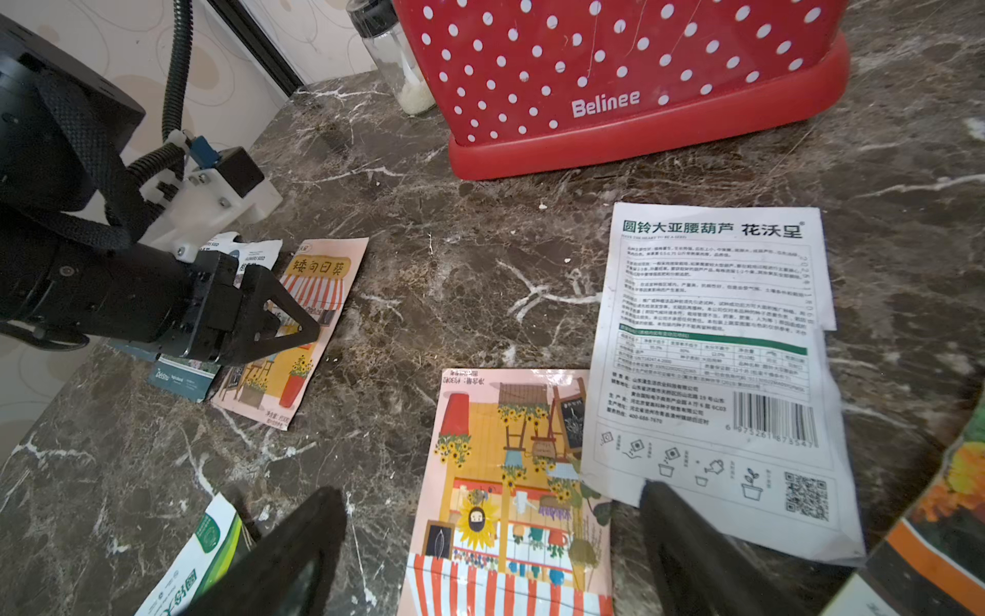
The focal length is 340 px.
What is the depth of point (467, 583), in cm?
17.6
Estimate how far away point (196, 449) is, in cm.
29.9
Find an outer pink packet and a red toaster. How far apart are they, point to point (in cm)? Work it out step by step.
Outer pink packet: at (261, 390), depth: about 30.1 cm
Red toaster: at (566, 84), depth: about 22.4 cm
Gap in the image plane: about 32.2 cm
Depth gap = 30.1 - 22.4 = 7.7 cm
Straight-line distance = sqrt(gap in the image plane^2 + depth gap^2) = sqrt(32.2^2 + 7.7^2) = 33.1 cm
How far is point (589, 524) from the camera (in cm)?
16.8
